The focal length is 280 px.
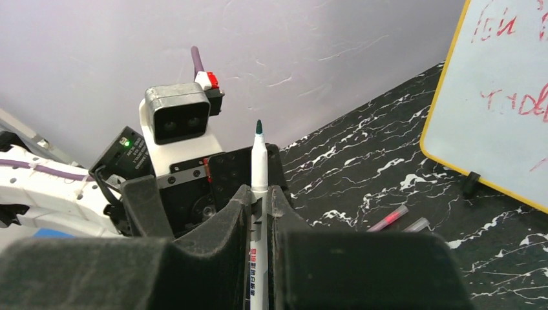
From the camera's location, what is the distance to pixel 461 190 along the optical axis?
429 millimetres

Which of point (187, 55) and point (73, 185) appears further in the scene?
point (187, 55)

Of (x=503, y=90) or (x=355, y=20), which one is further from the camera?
(x=355, y=20)

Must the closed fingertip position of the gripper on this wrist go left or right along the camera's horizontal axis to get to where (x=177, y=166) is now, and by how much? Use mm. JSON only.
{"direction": "left", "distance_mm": 68}

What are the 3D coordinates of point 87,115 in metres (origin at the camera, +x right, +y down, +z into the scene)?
(-0.419, -0.094, 0.623)

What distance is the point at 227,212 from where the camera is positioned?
0.102 m

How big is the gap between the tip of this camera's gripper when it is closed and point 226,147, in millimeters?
594

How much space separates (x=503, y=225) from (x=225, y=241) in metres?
0.443

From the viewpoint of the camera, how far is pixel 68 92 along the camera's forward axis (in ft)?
1.924

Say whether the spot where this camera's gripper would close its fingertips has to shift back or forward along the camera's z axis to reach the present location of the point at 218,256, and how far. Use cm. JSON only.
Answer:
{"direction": "back", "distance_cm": 9.9}

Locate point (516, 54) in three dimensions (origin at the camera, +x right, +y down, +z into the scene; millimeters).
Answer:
(302, -129, 346)

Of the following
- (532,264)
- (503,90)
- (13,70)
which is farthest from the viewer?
(13,70)

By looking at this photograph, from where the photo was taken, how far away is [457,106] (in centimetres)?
41.6

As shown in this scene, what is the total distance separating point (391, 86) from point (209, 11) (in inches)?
17.34

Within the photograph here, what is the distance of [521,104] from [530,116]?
17 millimetres

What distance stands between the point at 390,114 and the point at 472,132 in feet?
0.709

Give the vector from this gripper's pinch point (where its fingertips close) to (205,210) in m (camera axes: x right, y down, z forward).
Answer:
(-0.049, 0.026, 0.082)

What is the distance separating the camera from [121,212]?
1.040 feet

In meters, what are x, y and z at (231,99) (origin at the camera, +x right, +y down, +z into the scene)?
(-0.101, -0.136, 0.654)

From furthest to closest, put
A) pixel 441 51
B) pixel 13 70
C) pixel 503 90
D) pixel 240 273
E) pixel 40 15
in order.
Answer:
pixel 441 51
pixel 13 70
pixel 40 15
pixel 503 90
pixel 240 273

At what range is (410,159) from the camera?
1.670 feet

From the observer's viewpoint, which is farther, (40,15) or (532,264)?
(40,15)

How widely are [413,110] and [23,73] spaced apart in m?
0.795

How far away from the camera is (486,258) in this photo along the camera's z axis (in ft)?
1.172

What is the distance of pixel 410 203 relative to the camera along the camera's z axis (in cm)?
45.6

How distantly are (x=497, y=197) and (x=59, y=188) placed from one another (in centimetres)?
58.3

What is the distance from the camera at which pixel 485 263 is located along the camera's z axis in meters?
0.354
